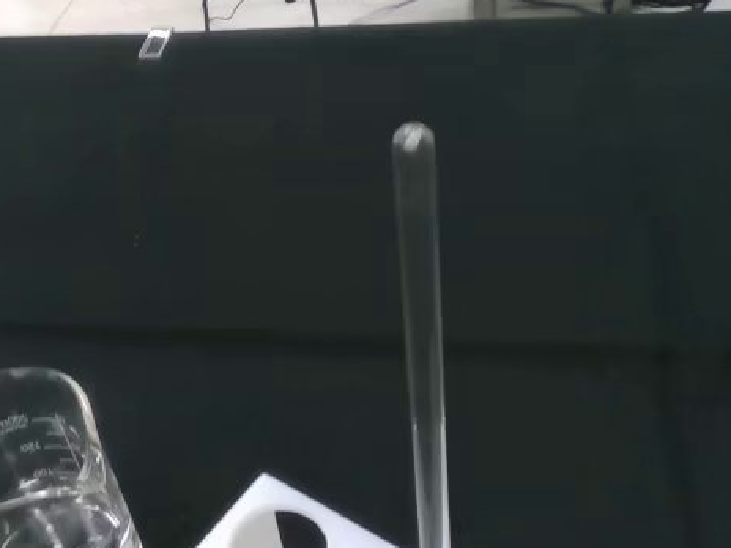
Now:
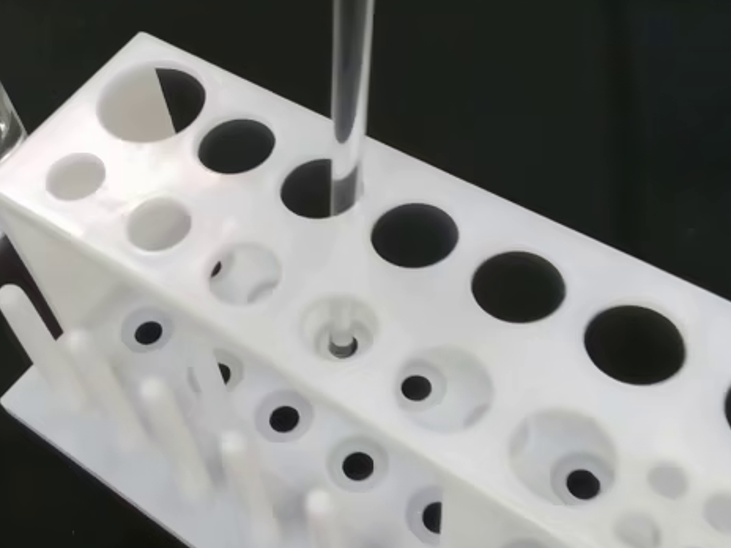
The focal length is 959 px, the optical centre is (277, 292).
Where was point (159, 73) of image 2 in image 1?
[278, 514]
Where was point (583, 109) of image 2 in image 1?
[649, 512]
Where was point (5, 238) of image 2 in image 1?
out of view
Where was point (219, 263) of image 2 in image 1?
out of view
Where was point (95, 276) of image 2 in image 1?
out of view
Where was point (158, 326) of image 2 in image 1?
out of view
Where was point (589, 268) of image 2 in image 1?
out of view
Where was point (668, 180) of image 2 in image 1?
out of view
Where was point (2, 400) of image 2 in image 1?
out of view
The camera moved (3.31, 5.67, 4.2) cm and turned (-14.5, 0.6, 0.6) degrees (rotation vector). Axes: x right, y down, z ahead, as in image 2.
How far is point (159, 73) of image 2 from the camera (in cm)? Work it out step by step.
Same point in image 1: (278, 514)
Lens distortion: small
Without the rotation = (278, 514) rotated by (14.5, -0.6, -0.6) degrees = (269, 267)
Shift in y = 267 - 73 = 194 px
Pixels from centre = 267 - 292 = -25 px
Depth = (focal length * move down - pixels from centre * move ahead) / shift = (959 * 5.67 - (-25) * 4.2) / 194 = (5437.53 - (-105)) / 194 = 5542.53 / 194 = 28.6 cm
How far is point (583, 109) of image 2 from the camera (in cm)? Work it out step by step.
Same point in image 1: (649, 512)
Lens distortion: small
Without the rotation = (649, 512) rotated by (14.5, -0.6, -0.6) degrees = (630, 261)
Shift in y = 261 - 109 = 152 px
Pixels from centre = 261 - 292 = -31 px
Depth = (focal length * move down - pixels from centre * move ahead) / shift = (959 * 5.67 - (-31) * 4.2) / 152 = (5437.53 - (-130.2)) / 152 = 5567.73 / 152 = 36.6 cm
